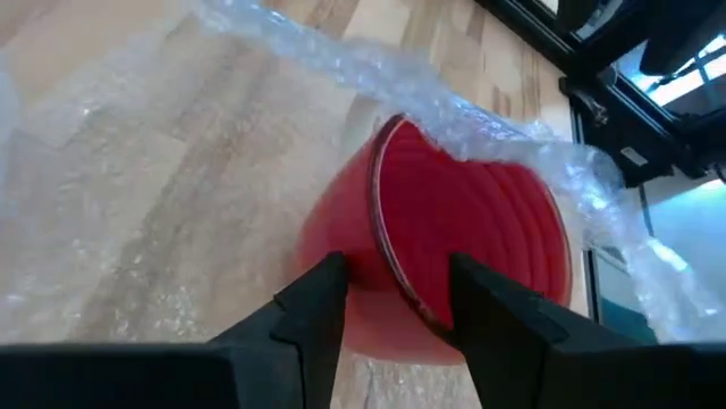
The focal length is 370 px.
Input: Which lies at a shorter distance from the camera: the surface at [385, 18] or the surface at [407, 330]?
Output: The surface at [407, 330], it seems.
